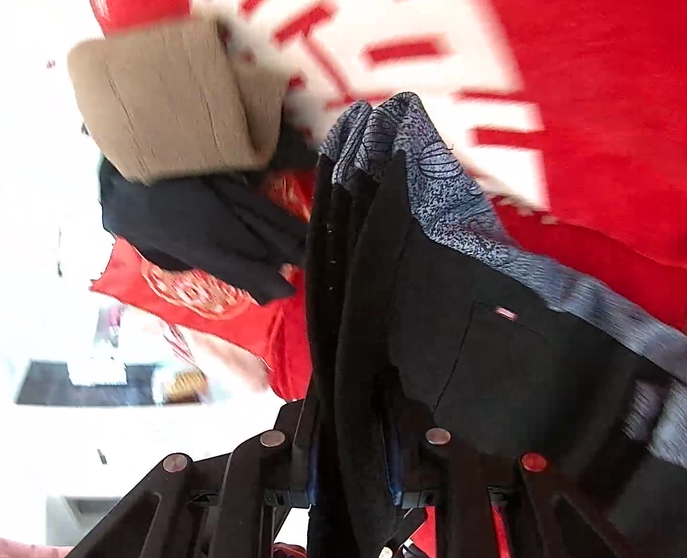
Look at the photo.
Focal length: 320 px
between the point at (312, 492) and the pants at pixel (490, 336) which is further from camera The pants at pixel (490, 336)
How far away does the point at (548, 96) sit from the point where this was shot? About 6.2 inches
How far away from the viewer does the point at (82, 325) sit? About 108.9 inches
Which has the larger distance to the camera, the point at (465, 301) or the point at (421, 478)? The point at (465, 301)
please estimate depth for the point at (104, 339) About 115.9 inches
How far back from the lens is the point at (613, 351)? About 5.5 inches
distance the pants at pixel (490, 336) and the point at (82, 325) About 159.4 inches
